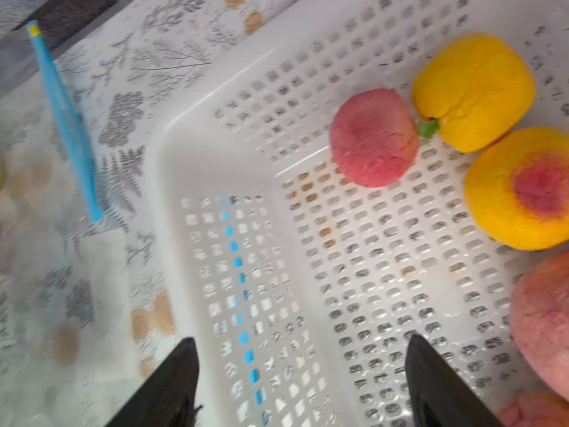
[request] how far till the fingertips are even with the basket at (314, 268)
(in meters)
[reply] Approx. 0.134 m
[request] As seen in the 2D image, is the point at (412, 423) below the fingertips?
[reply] Yes
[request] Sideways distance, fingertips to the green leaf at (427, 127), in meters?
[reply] Right 0.083 m
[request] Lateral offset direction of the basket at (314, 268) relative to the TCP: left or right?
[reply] Right
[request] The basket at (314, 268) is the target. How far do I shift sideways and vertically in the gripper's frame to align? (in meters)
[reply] Right 0.011 m, down 0.088 m
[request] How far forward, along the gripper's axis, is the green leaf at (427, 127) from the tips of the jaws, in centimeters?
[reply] Approx. 13.3 cm
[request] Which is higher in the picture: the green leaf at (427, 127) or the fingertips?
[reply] The green leaf at (427, 127)
